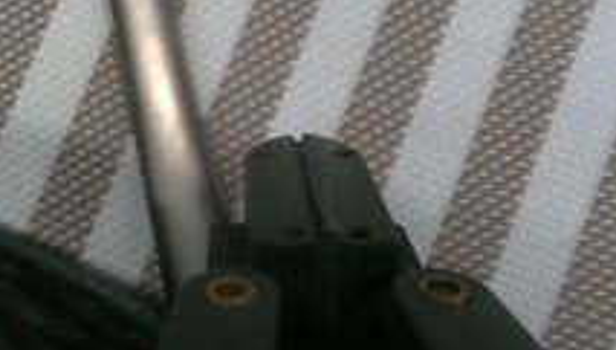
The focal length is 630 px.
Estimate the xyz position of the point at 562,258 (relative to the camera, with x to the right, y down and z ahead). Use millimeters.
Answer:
(43, 14, 113)

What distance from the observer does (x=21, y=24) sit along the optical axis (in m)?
0.11

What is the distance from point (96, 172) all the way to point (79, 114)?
0.036 ft

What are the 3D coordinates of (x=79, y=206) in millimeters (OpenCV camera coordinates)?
(-41, 6, 109)

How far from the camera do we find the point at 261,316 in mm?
65

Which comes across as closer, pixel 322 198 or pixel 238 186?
pixel 322 198

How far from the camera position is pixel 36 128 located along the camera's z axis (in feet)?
0.36

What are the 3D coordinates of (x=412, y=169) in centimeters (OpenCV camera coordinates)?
(1.8, -0.1, 11.2)

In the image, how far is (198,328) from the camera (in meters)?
0.06

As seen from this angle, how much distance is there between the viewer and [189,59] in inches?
4.36

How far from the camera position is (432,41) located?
0.11 metres

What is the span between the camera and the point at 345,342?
0.253 feet

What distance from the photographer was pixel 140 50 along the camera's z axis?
10.8 centimetres

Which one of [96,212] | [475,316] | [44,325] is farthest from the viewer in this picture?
[96,212]

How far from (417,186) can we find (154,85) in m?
0.05

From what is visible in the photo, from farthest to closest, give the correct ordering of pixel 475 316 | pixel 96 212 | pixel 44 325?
pixel 96 212, pixel 44 325, pixel 475 316

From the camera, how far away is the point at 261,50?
0.365ft

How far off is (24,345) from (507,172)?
8.3 centimetres

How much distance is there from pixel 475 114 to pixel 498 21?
1.7 centimetres

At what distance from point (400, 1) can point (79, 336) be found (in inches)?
3.02

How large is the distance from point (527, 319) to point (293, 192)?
5.4 centimetres

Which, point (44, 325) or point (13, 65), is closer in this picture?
point (44, 325)
